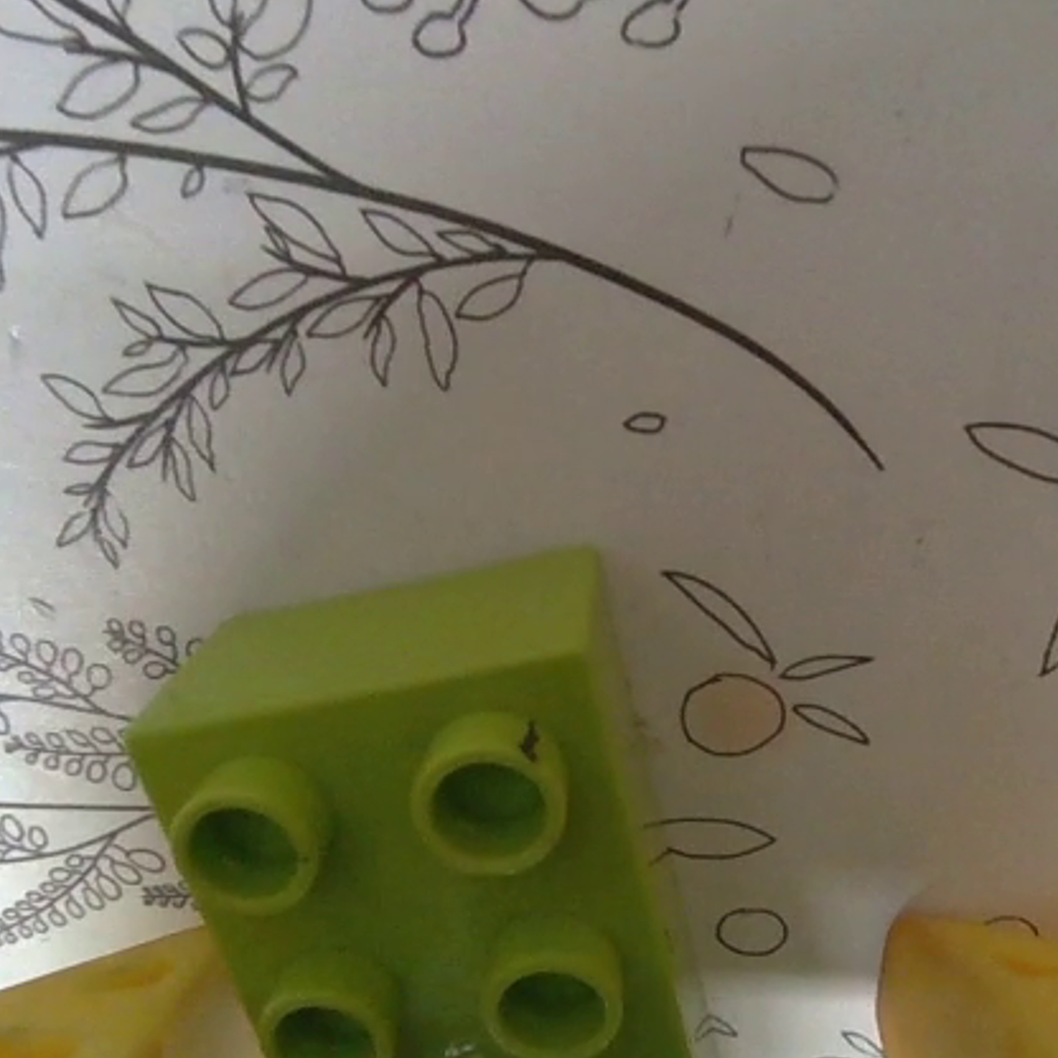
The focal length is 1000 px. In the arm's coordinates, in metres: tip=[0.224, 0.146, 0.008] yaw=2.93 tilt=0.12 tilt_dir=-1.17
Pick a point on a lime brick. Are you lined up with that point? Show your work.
Lime brick: pixel (438, 848)
Going straight down, the gripper lands at: (582, 967)
Error right in the image ≈ -0.008 m
Error up in the image ≈ 0.028 m
Image right, in the arm's axes = (cos(yaw), sin(yaw)) = (cos(2.93), sin(2.93)) = (-0.978, 0.210)
Image up, in the arm's axes = (-sin(yaw), cos(yaw)) = (-0.210, -0.978)
Move = error right × image right + error up × image up = -0.008 × (-0.978, 0.210) + 0.028 × (-0.210, -0.978) = (0.002, -0.029) m
New position = tip + move = (0.224, 0.146) + (0.002, -0.029) = (0.226, 0.117) m
Distance to move = √(0.002² + (-0.029)²) = 0.029 m
Lined up (within 0.02 m)? 0.029 ≥ 0.02, so no
